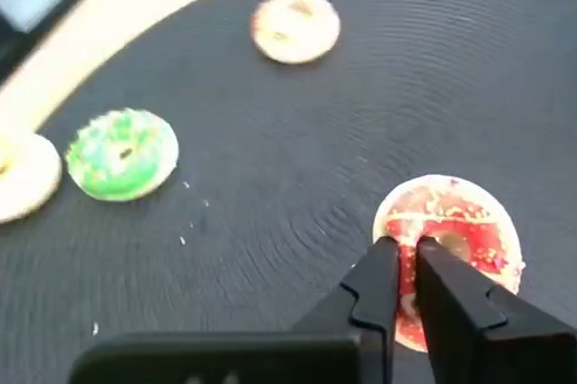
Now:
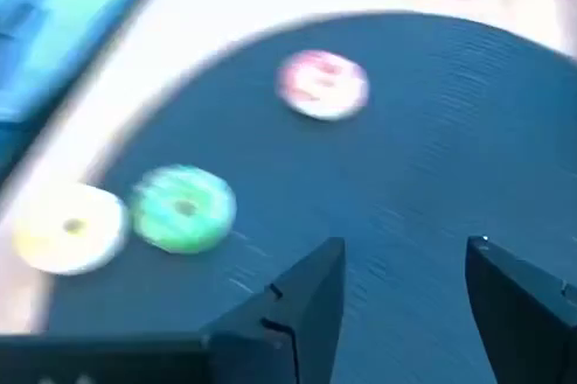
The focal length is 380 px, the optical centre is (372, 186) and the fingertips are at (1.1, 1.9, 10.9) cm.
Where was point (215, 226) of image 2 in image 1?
[152, 171]
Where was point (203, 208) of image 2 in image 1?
[139, 150]
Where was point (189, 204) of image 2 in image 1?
[124, 147]
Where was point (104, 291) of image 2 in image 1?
[28, 243]
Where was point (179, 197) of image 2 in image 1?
[113, 139]
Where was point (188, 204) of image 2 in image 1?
[122, 147]
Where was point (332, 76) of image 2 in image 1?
[305, 15]
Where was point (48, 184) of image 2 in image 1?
out of view
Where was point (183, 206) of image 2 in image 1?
[117, 148]
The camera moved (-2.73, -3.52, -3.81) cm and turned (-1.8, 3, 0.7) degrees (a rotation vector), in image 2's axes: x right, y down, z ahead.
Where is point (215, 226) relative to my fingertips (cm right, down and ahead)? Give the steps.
In image 1: (152, 171)
Lens distortion: small
Corrected for the turn = (152, 171) rotated by (1.8, -3, -0.7) degrees = (124, 161)
Disparity in x = 124 - 215 = -91 px
Pixels from centre = 124 - 372 = -248 px
Depth = (focal length · move right - pixels from centre · move ahead) / disparity = (380 · (-2.73) - (-248) · (-3.81)) / (-91) = (-1037.4 - 944.88) / (-91) = -1982.28 / (-91) = 21.8 cm
Right of the camera = (x - centre x) · depth / focal length = (215 - 372) · 21.8 / 380 = -9.0 cm
Down from the camera = (y - centre y) · depth / focal length = (226 - 186) · 21.8 / 380 = 2.3 cm
Offset = (right, down, depth) - fingertips = (-9.0, 2.3, 21.8) - (1.1, 1.9, 10.9) = (-10.1, 0.4, 10.9) cm
Between the fingers? no
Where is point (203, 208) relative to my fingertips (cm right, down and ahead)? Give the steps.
In image 1: (139, 150)
Lens distortion: small
Corrected for the turn = (139, 150) rotated by (1.8, -3, -0.7) degrees = (109, 140)
Disparity in x = 109 - 203 = -94 px
Pixels from centre = 109 - 372 = -263 px
Depth = (focal length · move right - pixels from centre · move ahead) / disparity = (380 · (-2.73) - (-263) · (-3.81)) / (-94) = (-1037.4 - 1002.03) / (-94) = -2039.43 / (-94) = 21.7 cm
Right of the camera = (x - centre x) · depth / focal length = (203 - 372) · 21.7 / 380 = -9.7 cm
Down from the camera = (y - centre y) · depth / focal length = (208 - 186) · 21.7 / 380 = 1.3 cm
Offset = (right, down, depth) - fingertips = (-9.7, 1.3, 21.7) - (1.1, 1.9, 10.9) = (-10.8, -0.6, 10.8) cm
Between the fingers? no
